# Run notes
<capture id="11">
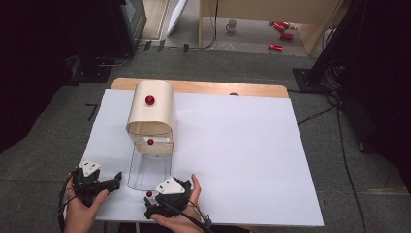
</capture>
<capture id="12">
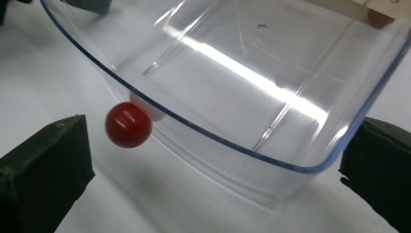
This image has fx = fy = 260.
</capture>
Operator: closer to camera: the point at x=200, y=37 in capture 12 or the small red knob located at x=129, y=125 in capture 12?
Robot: The small red knob located at x=129, y=125 in capture 12 is closest.
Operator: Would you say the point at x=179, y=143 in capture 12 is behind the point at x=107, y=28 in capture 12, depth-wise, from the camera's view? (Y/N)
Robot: N
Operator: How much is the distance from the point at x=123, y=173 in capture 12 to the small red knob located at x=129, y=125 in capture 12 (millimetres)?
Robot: About 36 millimetres, straight-line.
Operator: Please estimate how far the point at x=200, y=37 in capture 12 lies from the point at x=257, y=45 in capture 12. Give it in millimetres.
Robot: They're about 37 millimetres apart.
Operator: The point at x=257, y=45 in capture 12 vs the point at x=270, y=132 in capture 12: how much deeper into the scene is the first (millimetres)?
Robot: Depth difference is 31 millimetres.
